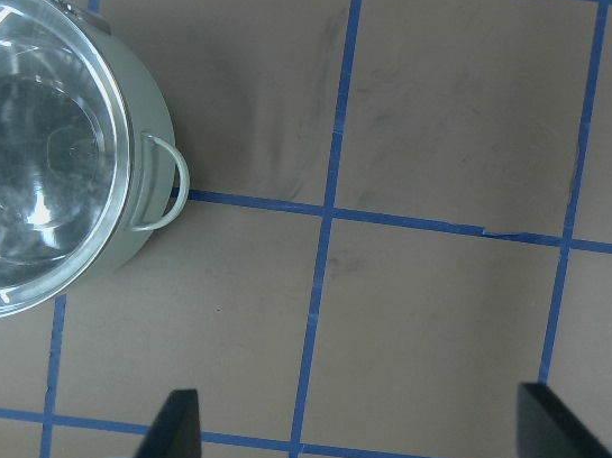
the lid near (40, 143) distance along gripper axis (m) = 0.28
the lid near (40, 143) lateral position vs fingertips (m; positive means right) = -0.24
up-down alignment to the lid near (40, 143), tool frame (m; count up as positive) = 0.08
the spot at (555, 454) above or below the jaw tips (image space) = below
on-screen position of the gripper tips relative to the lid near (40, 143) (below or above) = below
